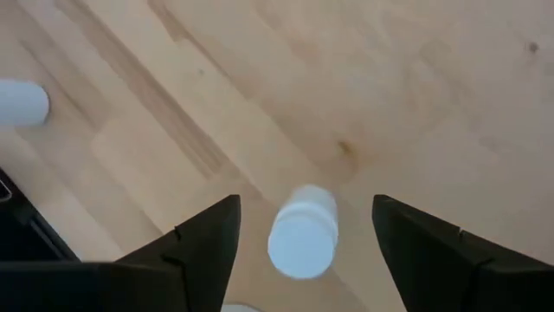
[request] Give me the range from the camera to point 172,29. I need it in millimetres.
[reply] around 226 millimetres
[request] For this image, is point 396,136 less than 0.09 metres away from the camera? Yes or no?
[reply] no
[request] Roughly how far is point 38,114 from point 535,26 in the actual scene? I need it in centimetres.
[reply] around 40.5 centimetres
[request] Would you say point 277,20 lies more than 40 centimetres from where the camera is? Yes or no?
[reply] no
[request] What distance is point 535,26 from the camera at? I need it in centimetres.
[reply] around 18.1 centimetres
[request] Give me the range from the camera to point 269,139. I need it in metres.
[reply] around 0.230 metres
